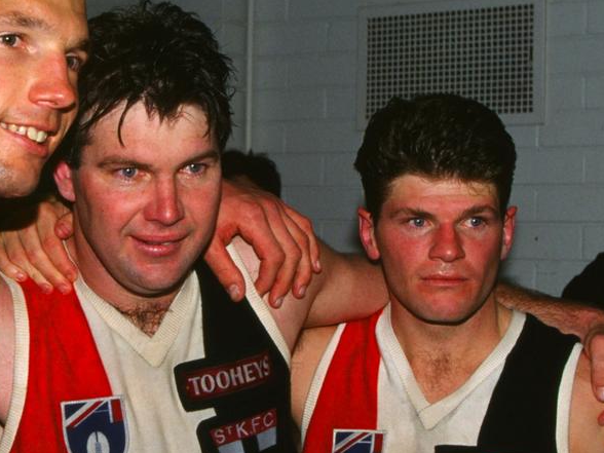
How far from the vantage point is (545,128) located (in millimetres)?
4949

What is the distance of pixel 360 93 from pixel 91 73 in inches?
128

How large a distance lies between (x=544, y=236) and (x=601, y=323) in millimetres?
2532

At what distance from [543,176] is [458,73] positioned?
0.63 metres

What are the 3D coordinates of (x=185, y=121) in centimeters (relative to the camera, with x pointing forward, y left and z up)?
(209, 23, 21)

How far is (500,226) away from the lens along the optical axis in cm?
239

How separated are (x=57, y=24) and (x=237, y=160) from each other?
252 cm

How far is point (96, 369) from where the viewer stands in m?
2.07

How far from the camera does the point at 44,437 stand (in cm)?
198

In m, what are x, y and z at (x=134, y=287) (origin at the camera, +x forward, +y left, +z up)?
(2.10, 0.34, -0.12)

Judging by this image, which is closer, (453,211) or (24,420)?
(24,420)

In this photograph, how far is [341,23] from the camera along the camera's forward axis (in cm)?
538

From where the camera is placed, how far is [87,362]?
2.08m

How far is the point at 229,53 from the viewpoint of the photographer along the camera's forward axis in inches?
212

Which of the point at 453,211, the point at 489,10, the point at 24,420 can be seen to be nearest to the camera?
the point at 24,420

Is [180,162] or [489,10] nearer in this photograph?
[180,162]

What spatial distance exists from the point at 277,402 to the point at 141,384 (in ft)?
1.01

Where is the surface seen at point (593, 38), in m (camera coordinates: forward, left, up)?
(4.88, -1.28, 0.84)

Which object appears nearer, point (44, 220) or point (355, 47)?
point (44, 220)

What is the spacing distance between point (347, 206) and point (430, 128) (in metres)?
2.88

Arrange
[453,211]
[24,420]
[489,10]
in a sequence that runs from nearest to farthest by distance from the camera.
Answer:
[24,420] < [453,211] < [489,10]

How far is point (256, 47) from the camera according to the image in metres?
5.54

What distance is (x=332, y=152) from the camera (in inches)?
211
